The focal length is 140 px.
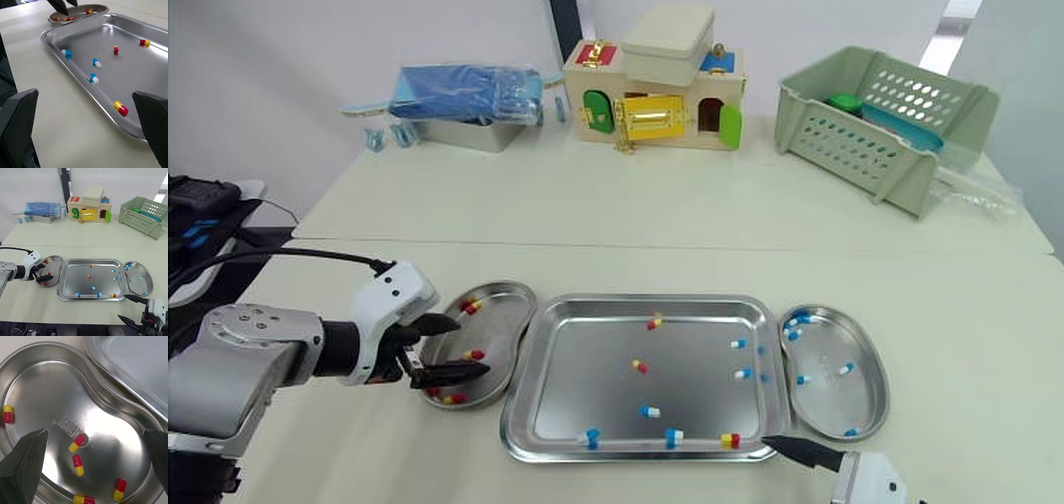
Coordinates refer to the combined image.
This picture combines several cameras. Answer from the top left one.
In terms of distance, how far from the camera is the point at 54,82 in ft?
0.710

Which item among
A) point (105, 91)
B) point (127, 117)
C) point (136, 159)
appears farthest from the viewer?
point (105, 91)

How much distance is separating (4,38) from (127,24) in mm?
325

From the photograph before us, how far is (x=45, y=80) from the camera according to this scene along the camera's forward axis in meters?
0.220

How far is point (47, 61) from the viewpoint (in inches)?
10.31

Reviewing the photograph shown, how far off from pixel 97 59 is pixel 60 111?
12.4 cm

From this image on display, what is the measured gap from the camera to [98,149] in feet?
0.457

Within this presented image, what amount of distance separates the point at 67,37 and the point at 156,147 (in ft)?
0.972

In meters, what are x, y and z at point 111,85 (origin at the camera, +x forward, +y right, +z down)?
(0.202, 0.039, 0.002)

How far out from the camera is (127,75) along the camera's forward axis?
21.7 centimetres

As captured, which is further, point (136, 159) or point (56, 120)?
point (56, 120)

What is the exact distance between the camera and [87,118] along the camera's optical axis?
0.166 m

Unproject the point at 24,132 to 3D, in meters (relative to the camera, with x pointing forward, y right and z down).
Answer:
(0.070, -0.032, 0.026)

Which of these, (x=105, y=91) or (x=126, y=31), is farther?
(x=126, y=31)

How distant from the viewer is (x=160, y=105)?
7.4 centimetres

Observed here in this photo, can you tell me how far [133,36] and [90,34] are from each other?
98mm

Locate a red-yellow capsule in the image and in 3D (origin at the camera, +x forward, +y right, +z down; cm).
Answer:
(120, 107), at (16.3, 4.3, 2.8)

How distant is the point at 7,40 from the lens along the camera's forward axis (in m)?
0.345
